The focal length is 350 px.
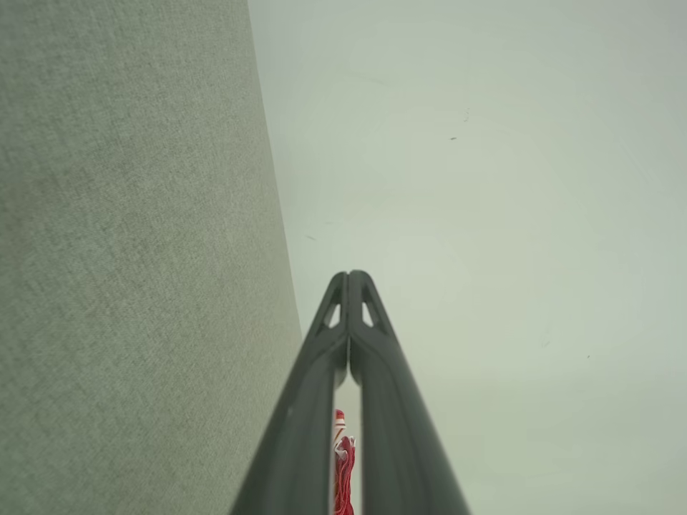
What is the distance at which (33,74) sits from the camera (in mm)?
133

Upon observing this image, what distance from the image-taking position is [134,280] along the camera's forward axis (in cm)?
18.8

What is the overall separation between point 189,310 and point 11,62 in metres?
0.159

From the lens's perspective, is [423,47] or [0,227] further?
[423,47]

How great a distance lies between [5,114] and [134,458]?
175mm

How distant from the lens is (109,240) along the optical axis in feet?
0.560

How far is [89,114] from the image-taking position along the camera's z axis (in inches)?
6.31

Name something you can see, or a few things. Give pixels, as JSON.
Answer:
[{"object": "garment", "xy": [341, 458]}]

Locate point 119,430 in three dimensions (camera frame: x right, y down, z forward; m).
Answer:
(-0.117, 0.091, 0.174)

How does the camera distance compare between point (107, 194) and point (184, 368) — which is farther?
point (184, 368)

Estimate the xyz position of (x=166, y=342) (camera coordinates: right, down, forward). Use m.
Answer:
(-0.111, 0.053, 0.213)

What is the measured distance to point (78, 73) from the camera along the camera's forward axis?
0.154 metres

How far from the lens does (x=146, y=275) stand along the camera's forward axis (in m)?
0.197

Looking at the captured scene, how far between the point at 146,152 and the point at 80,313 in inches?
3.84

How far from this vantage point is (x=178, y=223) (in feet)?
0.749

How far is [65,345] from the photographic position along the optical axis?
0.478 feet

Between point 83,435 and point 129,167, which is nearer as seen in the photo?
point 83,435

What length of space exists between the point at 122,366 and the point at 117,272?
49mm
